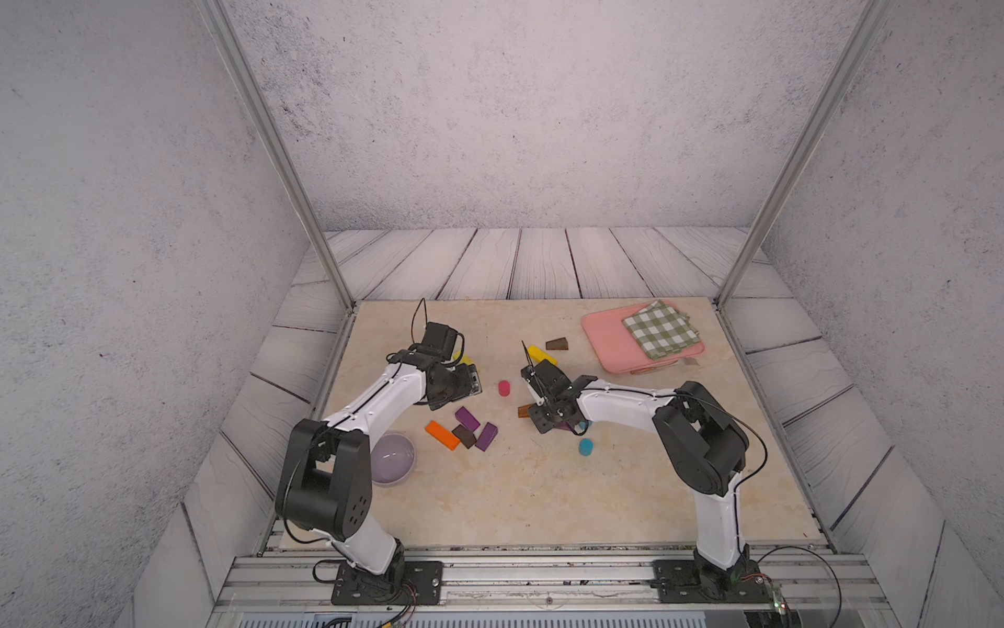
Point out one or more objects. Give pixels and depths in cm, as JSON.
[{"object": "purple rectangular block", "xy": [488, 435], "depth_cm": 93.6}, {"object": "purple triangular block", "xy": [465, 417], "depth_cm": 97.3}, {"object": "aluminium front rail", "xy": [816, 584], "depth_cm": 75.5}, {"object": "dark brown triangular block", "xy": [561, 344], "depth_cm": 112.3}, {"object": "green white checkered cloth", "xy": [662, 331], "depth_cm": 113.9}, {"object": "orange rectangular block", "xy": [434, 428], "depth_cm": 96.0}]
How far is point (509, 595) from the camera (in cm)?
73.3
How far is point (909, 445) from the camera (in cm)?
68.4
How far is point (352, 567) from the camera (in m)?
0.607
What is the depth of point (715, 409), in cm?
54.7
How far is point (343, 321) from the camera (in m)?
1.254
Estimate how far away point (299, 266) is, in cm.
101.1
